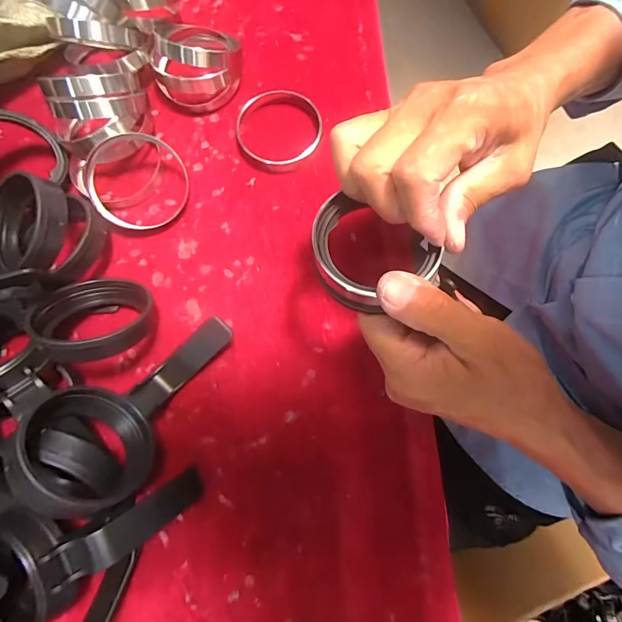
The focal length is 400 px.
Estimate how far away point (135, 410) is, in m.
0.232
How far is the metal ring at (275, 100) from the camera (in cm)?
34.2
